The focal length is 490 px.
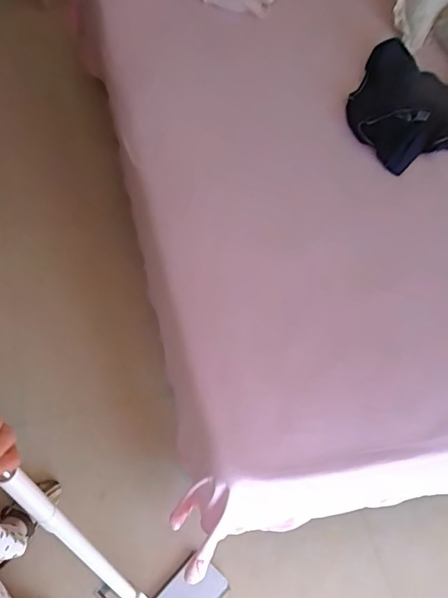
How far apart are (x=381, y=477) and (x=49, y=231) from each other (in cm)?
179.4

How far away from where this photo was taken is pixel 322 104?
1.313 m

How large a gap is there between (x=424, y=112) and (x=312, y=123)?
27.6 centimetres

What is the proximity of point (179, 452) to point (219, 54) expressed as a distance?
105.1 cm

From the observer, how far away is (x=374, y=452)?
2.605ft

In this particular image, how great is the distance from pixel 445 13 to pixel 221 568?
4.674 ft

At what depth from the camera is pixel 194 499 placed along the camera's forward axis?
98.0 centimetres

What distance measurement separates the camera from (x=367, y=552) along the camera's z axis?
1087 millimetres

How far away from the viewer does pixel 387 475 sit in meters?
0.841

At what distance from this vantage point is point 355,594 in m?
1.041

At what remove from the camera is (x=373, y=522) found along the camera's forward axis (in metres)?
1.123

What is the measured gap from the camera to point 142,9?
1.521 m

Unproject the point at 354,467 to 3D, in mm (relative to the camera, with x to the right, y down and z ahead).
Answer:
(206, 275, 779)

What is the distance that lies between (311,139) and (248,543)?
102.3 centimetres

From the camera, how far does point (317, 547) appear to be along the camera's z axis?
3.600 ft

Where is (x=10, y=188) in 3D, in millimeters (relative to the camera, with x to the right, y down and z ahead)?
(-998, -496, 2259)

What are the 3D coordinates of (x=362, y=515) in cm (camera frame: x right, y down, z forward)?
(32.5, 52.0, 113.2)

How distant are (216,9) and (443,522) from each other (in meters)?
1.368
